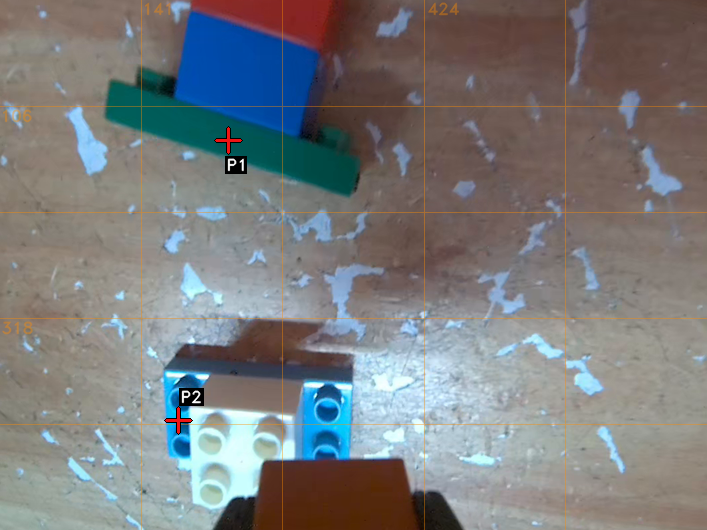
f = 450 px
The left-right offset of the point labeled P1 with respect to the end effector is 3 cm to the left.
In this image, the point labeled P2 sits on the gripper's left.
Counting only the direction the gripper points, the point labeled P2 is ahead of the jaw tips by 5 cm.
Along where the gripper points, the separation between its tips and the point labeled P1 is 5 cm.
